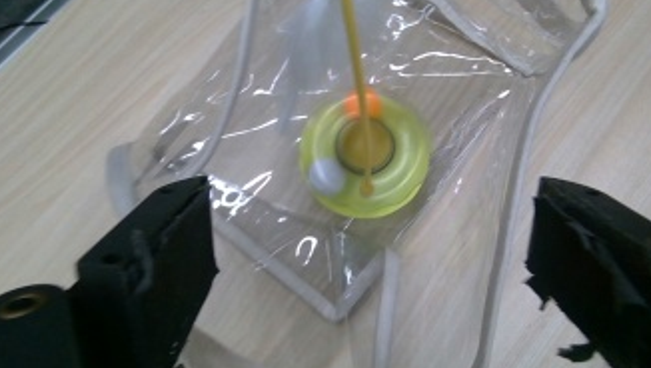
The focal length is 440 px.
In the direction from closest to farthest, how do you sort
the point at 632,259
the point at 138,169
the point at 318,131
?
the point at 632,259, the point at 318,131, the point at 138,169

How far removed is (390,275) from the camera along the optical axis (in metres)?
0.279

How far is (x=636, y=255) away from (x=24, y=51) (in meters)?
0.434

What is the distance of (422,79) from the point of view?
1.119ft

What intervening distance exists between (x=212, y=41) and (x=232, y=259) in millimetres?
177

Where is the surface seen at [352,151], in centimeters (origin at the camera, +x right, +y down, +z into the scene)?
(1.7, -2.1, 27.6)

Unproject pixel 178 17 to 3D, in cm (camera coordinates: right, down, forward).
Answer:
(-12.2, -13.9, 36.1)

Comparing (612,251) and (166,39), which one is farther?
(166,39)

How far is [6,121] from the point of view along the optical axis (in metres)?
0.348

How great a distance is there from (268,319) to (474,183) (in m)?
0.181

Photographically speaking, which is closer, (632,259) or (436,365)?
(632,259)

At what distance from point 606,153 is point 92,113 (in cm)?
40.2

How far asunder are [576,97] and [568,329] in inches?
6.95

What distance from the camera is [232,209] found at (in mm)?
325

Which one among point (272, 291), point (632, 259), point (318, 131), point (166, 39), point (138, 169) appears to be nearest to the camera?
point (632, 259)

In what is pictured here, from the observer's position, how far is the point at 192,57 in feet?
1.159

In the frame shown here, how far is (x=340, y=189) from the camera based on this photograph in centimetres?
27.6

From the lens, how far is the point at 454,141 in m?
0.330

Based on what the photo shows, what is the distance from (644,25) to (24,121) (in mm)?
508

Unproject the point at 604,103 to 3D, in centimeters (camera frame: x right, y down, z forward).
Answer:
(22.0, -6.4, 33.4)

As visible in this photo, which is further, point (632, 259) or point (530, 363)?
point (530, 363)

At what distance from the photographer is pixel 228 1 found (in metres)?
0.362

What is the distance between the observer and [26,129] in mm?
346
